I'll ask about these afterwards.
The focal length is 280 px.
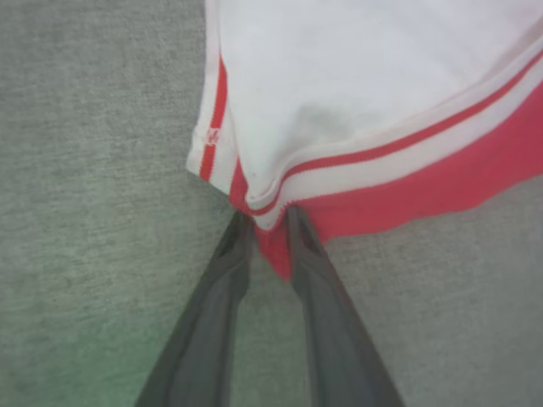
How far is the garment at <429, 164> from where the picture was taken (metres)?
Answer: 0.101 metres
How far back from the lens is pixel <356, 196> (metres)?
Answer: 0.100 metres
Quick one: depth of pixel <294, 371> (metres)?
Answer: 0.100 metres
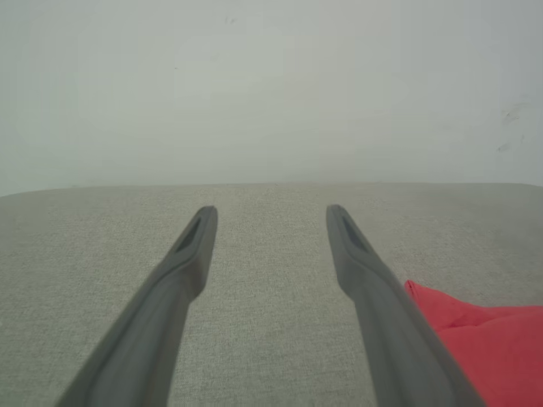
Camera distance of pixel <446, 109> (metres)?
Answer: 0.649 metres
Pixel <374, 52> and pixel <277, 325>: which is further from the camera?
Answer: pixel <374, 52>
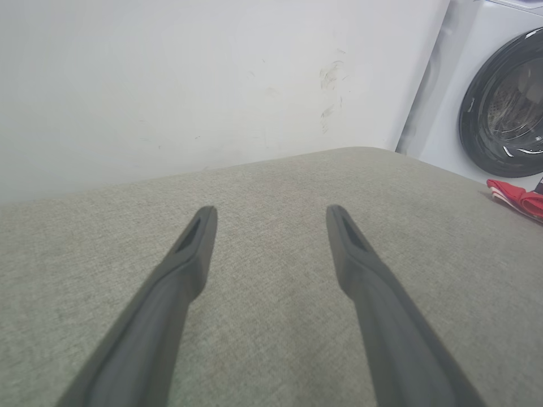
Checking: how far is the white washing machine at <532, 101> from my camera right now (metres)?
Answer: 0.697 metres
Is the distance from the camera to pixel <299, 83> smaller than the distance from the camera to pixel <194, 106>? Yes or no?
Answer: no
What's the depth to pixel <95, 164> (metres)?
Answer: 0.422 metres
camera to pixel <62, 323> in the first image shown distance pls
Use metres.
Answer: 0.090 metres
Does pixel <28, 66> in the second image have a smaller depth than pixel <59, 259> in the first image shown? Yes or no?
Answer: no
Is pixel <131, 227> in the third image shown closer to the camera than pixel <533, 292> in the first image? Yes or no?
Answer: no
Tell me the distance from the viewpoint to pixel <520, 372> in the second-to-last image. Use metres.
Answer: 0.189 metres
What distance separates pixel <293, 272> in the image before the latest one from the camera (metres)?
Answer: 0.284 metres
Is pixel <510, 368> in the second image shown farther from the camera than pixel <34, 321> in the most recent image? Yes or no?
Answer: yes
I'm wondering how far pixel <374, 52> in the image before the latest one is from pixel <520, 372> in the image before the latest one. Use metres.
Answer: 0.582 metres
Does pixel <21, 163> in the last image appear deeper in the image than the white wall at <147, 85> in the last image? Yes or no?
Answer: no
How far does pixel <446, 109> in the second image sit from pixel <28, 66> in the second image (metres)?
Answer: 0.897 metres
